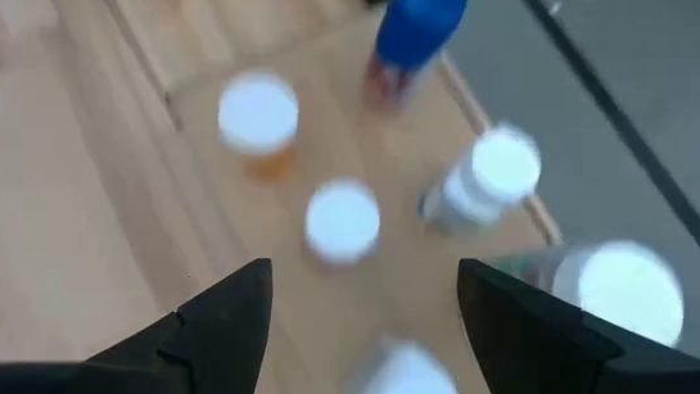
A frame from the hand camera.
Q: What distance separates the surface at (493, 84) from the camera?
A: approx. 1.410 metres
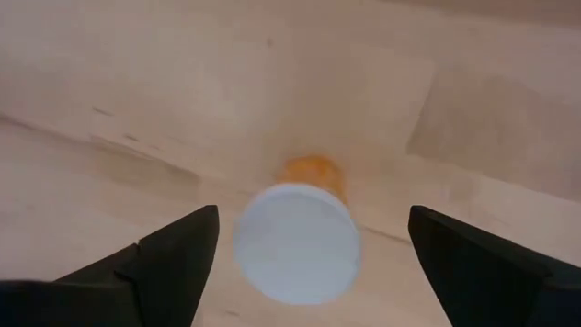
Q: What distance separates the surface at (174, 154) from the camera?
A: approx. 0.172 metres
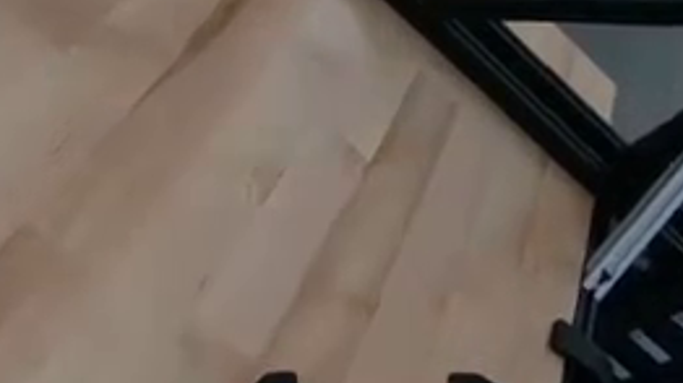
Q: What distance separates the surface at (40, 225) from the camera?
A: approx. 0.400 metres
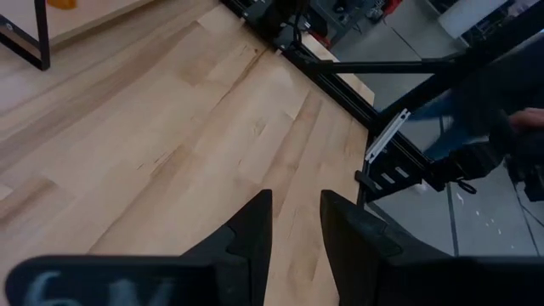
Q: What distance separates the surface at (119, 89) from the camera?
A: approx. 0.387 metres
